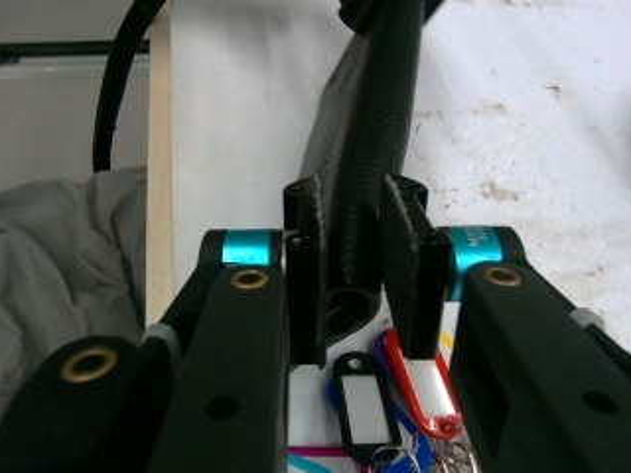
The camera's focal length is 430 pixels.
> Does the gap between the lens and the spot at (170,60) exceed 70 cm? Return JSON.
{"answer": false}
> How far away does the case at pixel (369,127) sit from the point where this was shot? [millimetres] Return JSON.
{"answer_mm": 142}
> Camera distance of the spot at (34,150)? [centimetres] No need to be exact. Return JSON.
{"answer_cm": 117}
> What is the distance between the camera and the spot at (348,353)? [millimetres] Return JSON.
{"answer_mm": 178}
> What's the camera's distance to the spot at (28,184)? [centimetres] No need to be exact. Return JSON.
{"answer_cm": 35}
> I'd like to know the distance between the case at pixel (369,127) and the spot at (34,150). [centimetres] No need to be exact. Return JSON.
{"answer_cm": 131}
